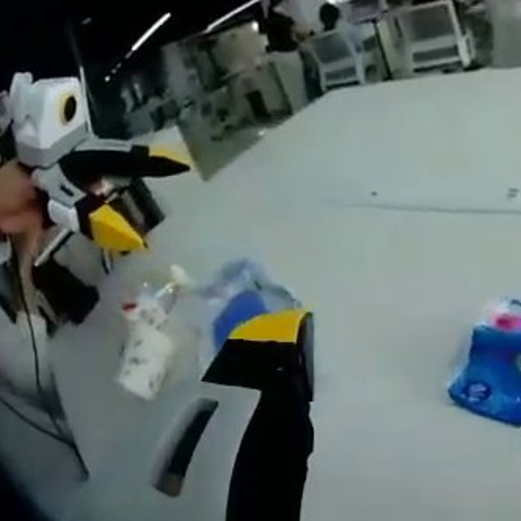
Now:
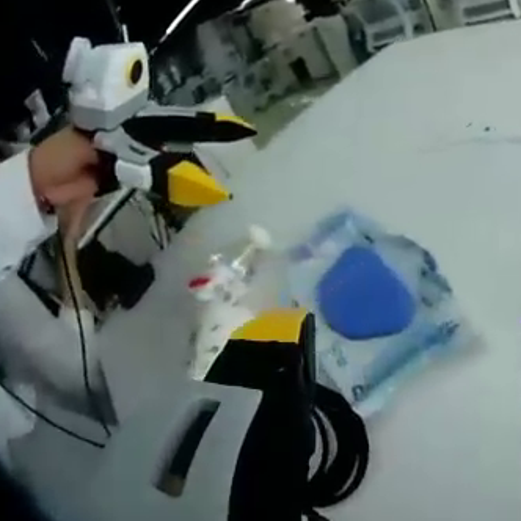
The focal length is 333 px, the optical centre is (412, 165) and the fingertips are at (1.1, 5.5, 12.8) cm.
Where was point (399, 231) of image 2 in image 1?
[280, 282]
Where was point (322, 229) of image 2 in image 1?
[225, 274]
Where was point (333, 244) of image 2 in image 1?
[232, 287]
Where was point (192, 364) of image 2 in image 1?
[119, 370]
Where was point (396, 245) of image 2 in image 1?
[276, 293]
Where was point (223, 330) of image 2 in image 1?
[147, 348]
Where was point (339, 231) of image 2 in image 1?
[237, 277]
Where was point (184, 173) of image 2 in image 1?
[104, 218]
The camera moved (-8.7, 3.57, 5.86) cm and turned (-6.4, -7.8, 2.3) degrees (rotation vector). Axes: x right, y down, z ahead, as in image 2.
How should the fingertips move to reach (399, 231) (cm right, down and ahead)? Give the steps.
Match in image 1: (280, 282)
Lens distortion: too large to triangulate
Depth by eye ~ 33.3 cm
Right of the camera = (x - centre x) * depth / focal length = (399 - 412) * 33.3 / 333 = -1.3 cm
Down from the camera = (y - centre y) * depth / focal length = (231 - 165) * 33.3 / 333 = 6.6 cm
From the fingertips = (right, down, depth) - fingertips = (-1.3, 6.6, 33.3) - (1.1, 5.5, 12.8) = (-2.4, 1.1, 20.5) cm
Between the fingers? no
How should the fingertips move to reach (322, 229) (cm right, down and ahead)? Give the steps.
Match in image 1: (225, 274)
Lens distortion: too large to triangulate
Depth by eye ~ 34.4 cm
Right of the camera ~ -9.7 cm
Down from the camera ~ 6.9 cm
From the fingertips = (right, down, depth) - fingertips = (-9.7, 6.9, 34.4) - (1.1, 5.5, 12.8) = (-10.8, 1.4, 21.6) cm
Between the fingers? no
